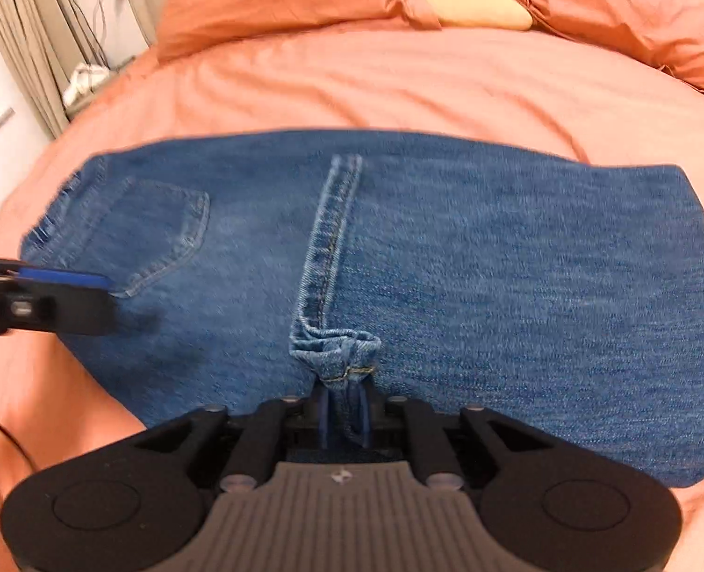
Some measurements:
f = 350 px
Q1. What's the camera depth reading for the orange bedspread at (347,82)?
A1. Depth: 0.39 m.

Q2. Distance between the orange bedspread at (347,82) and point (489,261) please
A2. It comes to 0.33 m.

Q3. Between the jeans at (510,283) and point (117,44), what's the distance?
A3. Best guess: 1.68 m.

